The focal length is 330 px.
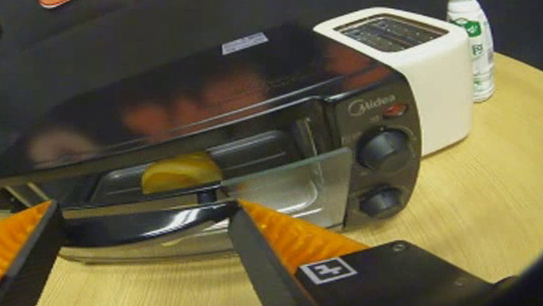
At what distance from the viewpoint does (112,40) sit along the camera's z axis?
65.0 cm

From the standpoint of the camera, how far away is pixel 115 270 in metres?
0.324

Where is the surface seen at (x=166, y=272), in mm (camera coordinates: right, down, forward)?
(-96, 147, 313)

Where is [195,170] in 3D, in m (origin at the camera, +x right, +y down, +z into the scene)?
(-0.066, 0.018, 0.287)

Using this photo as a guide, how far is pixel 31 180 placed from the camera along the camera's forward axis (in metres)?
0.199

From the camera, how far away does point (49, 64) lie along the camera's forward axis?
25.72 inches

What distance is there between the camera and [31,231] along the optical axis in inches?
3.91

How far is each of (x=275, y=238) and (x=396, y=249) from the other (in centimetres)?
4.7

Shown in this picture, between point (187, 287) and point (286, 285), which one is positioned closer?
point (286, 285)

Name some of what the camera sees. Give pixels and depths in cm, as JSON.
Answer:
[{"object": "toaster oven", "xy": [216, 140], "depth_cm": 18.7}]

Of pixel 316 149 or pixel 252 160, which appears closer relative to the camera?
pixel 316 149

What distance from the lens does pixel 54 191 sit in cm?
29.1

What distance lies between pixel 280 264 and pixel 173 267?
0.833 feet

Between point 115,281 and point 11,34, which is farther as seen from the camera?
point 11,34

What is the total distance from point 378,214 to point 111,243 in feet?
0.629

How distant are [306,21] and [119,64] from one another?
1.526 ft

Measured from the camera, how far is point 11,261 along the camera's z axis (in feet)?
0.254

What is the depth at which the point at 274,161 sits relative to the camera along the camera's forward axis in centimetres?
33.1
